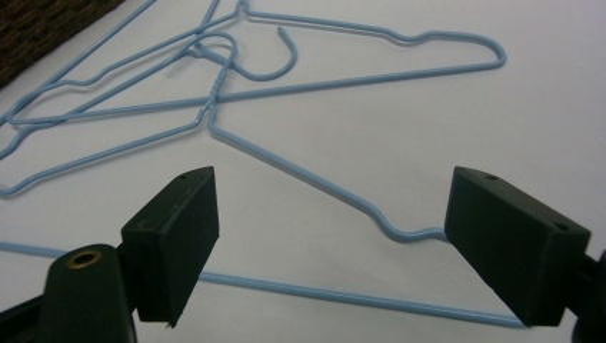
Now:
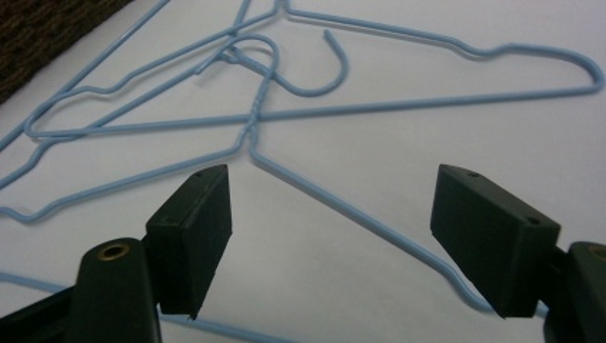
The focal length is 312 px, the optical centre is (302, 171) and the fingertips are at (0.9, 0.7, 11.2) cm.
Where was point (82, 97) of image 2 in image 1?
[61, 90]
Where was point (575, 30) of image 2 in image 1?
[484, 20]
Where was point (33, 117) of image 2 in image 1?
[15, 108]
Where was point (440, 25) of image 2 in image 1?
[376, 19]
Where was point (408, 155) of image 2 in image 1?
[345, 122]
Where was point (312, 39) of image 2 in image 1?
[268, 35]
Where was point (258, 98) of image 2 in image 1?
[216, 82]
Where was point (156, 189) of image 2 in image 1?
[126, 162]
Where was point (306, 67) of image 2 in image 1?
[261, 58]
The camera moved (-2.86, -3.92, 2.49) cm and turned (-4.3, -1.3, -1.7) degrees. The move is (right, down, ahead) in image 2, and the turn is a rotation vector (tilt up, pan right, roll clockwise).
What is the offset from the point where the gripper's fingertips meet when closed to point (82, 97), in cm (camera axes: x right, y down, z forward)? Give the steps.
Match in image 1: (61, 90)
Lens distortion: small
With the camera's turn undone = (61, 90) rotated by (4.3, 1.3, 1.7) degrees = (70, 59)
Disparity in y = 59 - 97 = -38 px
Pixels from centre = 59 - 171 = -112 px
Depth = (focal length · move down - pixels from centre · move ahead) / disparity = (312 · (-3.92) - (-112) · 2.49) / (-38) = (-1223.04 - (-278.88)) / (-38) = -944.16 / (-38) = 24.8 cm
Right of the camera ≈ -17.7 cm
Down from the camera ≈ -5.9 cm
From the fingertips = (right, down, depth) - fingertips = (-17.7, -5.9, 24.8) - (0.9, 0.7, 11.2) = (-18.6, -6.6, 13.6) cm
Would the fingertips close on that exact spot? no
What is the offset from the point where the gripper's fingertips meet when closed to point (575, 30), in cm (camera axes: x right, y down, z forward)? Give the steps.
Match in image 1: (484, 20)
Lens distortion: small
With the camera's turn undone = (484, 20) rotated by (4.3, 1.3, 1.7) degrees = (506, -6)
Disparity in x = 506 - 575 = -69 px
Pixels from centre = 506 - 302 = 204 px
Depth = (focal length · move right - pixels from centre · move ahead) / disparity = (312 · (-2.86) - 204 · 2.49) / (-69) = (-892.32 - 507.96) / (-69) = -1400.28 / (-69) = 20.3 cm
Right of the camera = (x - centre x) · depth / focal length = (575 - 302) · 20.3 / 312 = 17.8 cm
Down from the camera = (y - centre y) · depth / focal length = (30 - 171) · 20.3 / 312 = -9.2 cm
From the fingertips = (right, down, depth) - fingertips = (17.8, -9.2, 20.3) - (0.9, 0.7, 11.2) = (16.9, -9.9, 9.1) cm
Would the fingertips close on that exact spot? no
